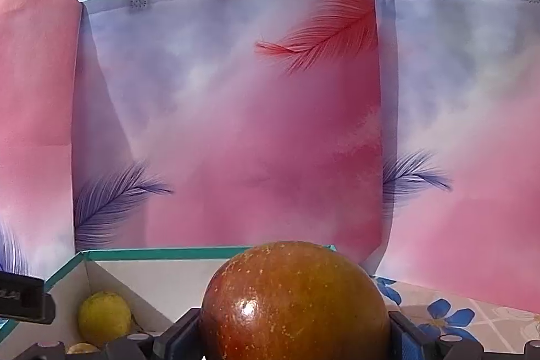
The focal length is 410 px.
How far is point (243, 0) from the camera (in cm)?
43.5
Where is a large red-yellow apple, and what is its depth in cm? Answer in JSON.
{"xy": [292, 318], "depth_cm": 10.4}
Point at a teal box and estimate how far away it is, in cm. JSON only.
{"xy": [161, 283], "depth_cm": 43.5}
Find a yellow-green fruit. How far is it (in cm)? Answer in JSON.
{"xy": [103, 315], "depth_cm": 40.4}
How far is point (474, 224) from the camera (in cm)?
48.3
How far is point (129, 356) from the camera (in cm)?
8.4
